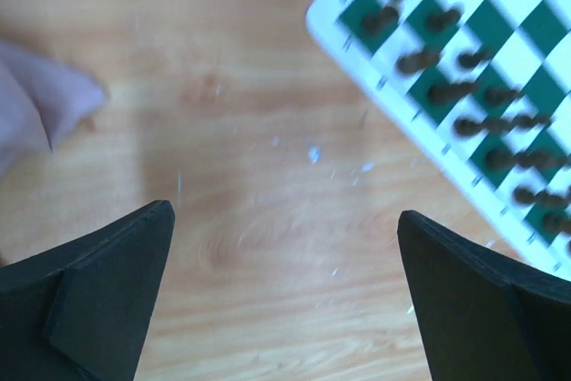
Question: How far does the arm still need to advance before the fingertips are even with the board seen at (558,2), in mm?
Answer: Approx. 239 mm.

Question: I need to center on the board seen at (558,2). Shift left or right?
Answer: Right.

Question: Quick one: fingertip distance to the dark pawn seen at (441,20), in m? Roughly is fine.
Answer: Approx. 0.23 m.

